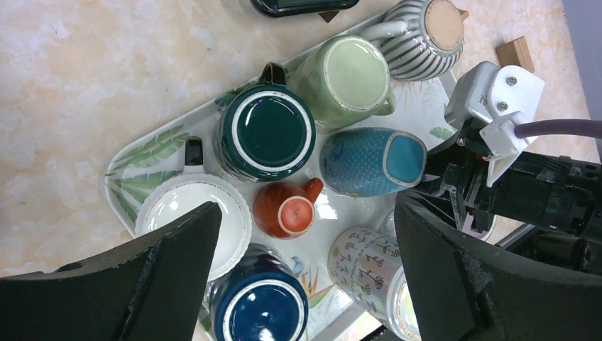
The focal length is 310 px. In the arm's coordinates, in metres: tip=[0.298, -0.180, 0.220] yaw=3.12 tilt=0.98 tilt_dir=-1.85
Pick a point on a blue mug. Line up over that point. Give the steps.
Blue mug: pixel (373, 160)
Going straight down, the gripper lands at: (239, 199)
Error right in the picture ≈ 0.110 m
Error up in the picture ≈ 0.038 m
Picture right, in the arm's axes = (cos(yaw), sin(yaw)) = (cos(3.12), sin(3.12)) = (-1.000, 0.022)
Picture up, in the arm's axes = (-sin(yaw), cos(yaw)) = (-0.022, -1.000)
Move = error right * picture right + error up * picture up = 0.110 * (-1.000, 0.022) + 0.038 * (-0.022, -1.000) = (-0.111, -0.036) m
Goal = tip + move = (0.298, -0.180) + (-0.111, -0.036) = (0.187, -0.216) m
Distance to move = sqrt((-0.111)^2 + (-0.036)^2) = 0.117 m
Lined up before the move (within 0.02 m)? 0.117 >= 0.02, so no
